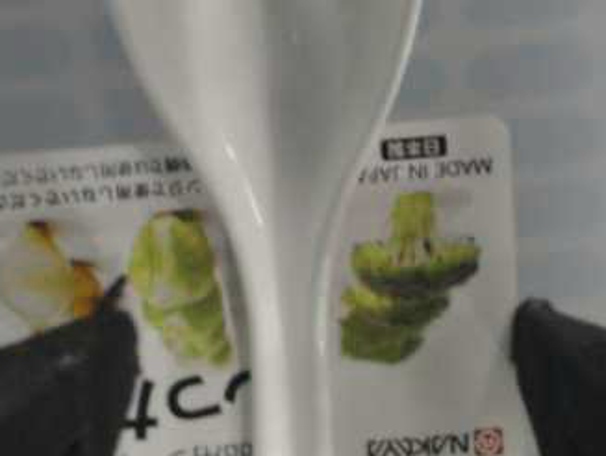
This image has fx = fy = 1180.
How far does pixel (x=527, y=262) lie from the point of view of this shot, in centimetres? 15.8 cm
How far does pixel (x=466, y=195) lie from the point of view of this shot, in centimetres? 15.7 cm
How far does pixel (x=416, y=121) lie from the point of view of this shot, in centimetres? 15.6 cm
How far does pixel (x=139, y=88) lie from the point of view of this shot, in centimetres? 15.6 cm
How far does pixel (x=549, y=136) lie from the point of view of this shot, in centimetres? 15.7 cm
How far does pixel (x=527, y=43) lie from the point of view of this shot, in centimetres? 15.5 cm
